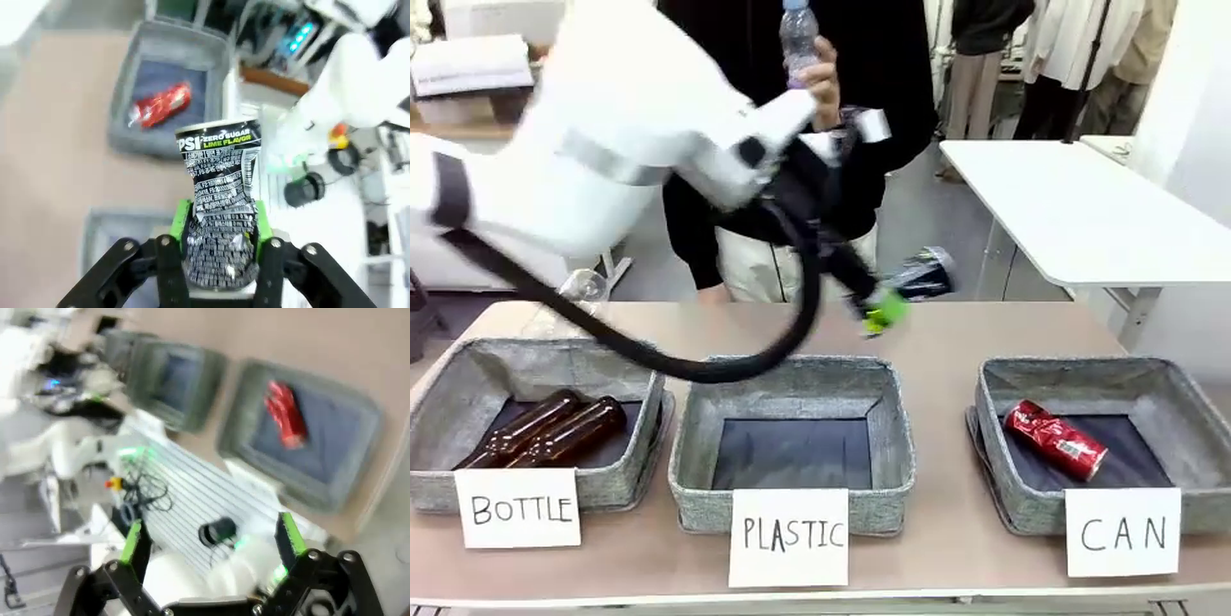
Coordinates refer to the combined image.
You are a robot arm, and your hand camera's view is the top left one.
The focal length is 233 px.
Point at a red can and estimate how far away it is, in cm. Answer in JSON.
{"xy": [161, 106], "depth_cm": 44.4}
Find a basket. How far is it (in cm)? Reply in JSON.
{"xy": [126, 96], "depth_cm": 46.3}
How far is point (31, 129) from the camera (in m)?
0.404
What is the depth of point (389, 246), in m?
0.582
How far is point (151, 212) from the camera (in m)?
0.334
